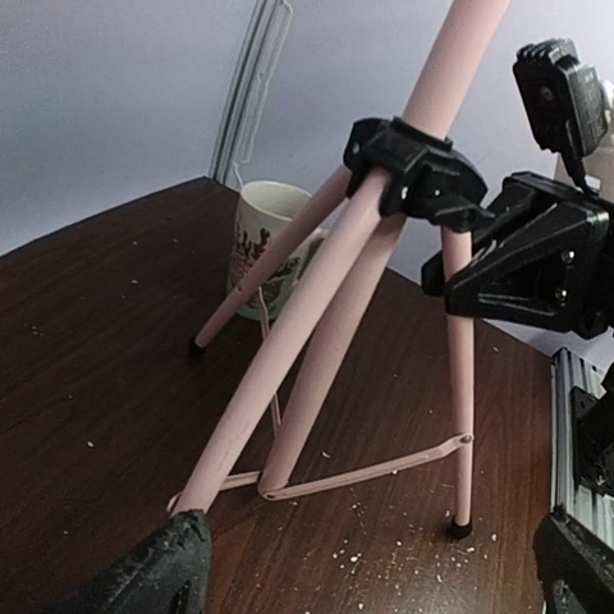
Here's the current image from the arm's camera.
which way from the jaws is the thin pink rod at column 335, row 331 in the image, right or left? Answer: Left
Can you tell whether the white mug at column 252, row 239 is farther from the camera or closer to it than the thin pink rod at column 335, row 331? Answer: Farther
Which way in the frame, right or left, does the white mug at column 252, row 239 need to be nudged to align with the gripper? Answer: Right
